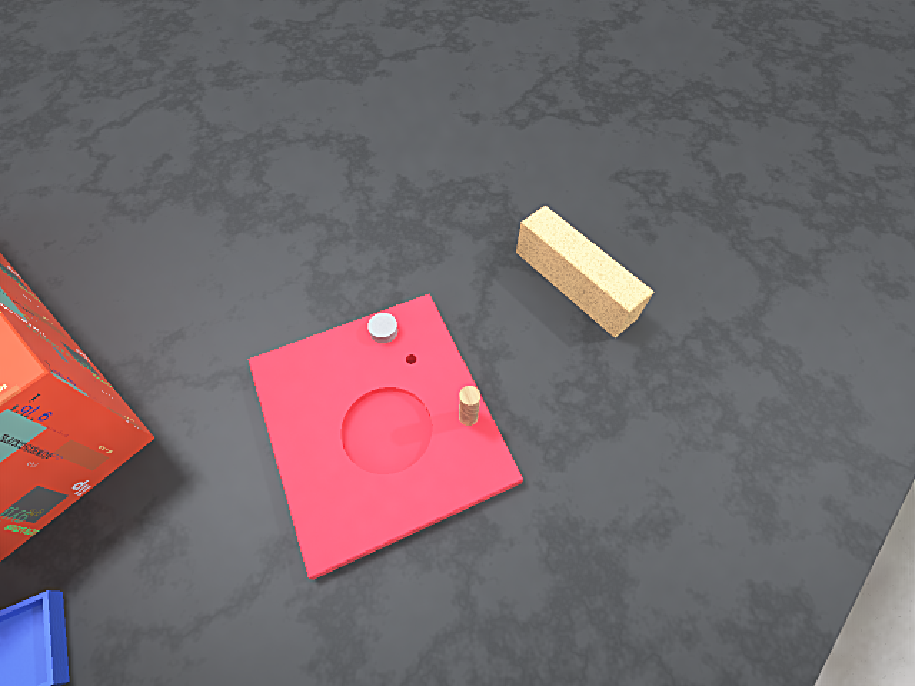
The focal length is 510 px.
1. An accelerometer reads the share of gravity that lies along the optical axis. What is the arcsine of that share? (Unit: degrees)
61
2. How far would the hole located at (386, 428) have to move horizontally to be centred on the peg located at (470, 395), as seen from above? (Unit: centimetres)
5
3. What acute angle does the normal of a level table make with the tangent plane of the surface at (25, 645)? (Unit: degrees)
90
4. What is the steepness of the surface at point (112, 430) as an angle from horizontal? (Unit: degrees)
90
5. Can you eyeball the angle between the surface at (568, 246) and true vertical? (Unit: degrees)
89
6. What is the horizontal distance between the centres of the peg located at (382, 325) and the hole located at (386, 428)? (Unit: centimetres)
6
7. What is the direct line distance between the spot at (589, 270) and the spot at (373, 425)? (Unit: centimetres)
16
